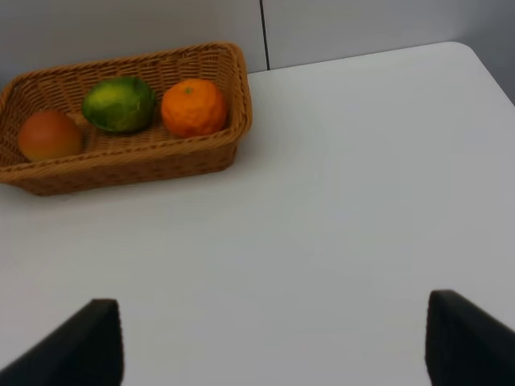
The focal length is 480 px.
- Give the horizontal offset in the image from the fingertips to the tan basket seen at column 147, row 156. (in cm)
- 11.3 centimeters left
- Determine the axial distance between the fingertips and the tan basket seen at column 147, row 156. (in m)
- ~0.368 meters
